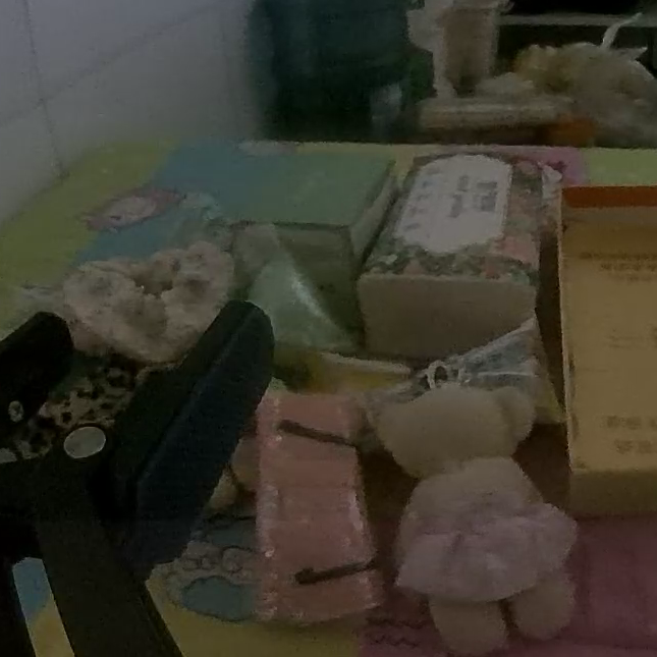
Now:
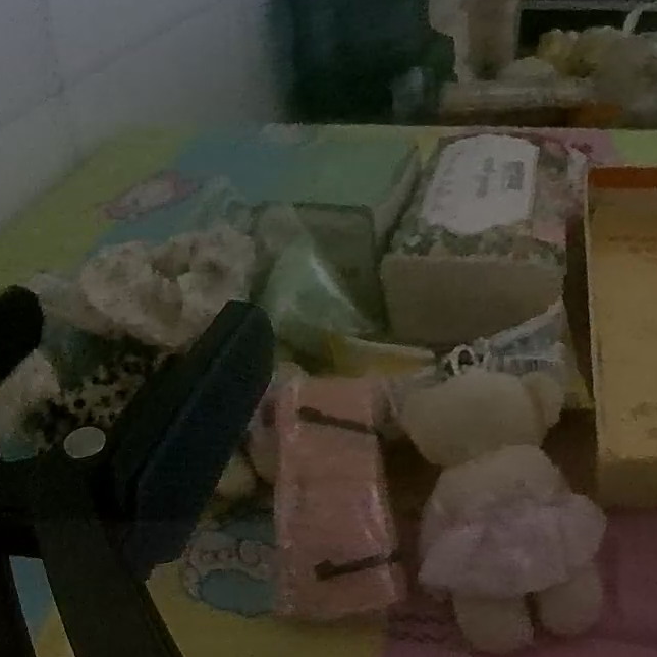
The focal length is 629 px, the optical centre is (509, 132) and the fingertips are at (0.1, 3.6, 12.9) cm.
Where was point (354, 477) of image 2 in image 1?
[333, 487]
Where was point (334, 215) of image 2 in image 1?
[311, 233]
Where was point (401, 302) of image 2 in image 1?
[377, 318]
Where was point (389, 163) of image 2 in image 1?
[366, 181]
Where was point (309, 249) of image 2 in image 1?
[287, 265]
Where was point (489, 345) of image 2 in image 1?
[463, 361]
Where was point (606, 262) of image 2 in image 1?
[578, 279]
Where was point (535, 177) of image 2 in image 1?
[508, 196]
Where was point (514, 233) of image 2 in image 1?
[487, 253]
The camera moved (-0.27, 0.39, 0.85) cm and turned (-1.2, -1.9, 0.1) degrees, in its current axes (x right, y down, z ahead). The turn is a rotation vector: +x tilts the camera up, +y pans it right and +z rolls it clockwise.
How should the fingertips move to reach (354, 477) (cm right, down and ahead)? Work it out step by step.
Match in image 1: (333, 487)
Lens distortion: too large to triangulate
Depth by eye ≈ 19.4 cm
Right of the camera ≈ -5.5 cm
Down from the camera ≈ 12.2 cm
Offset = (right, down, depth) - fingertips = (-5.5, 12.2, 19.4) - (0.1, 3.6, 12.9) = (-5.6, 8.6, 6.5) cm
Would the fingertips close on that exact spot? no
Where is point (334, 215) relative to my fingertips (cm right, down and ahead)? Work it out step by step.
Match in image 1: (311, 233)
Lens distortion: small
Without the rotation = (311, 233) rotated by (1.2, 1.9, -0.1) degrees = (334, 219)
Shift in y = 219 - 215 = 4 px, too small to triangulate
Depth by eye ≈ 30.0 cm
Right of the camera ≈ -8.6 cm
Down from the camera ≈ 4.1 cm
Offset = (right, down, depth) - fingertips = (-8.6, 4.1, 30.0) - (0.1, 3.6, 12.9) = (-8.7, 0.5, 17.1) cm
Would the fingertips close on that exact spot? no
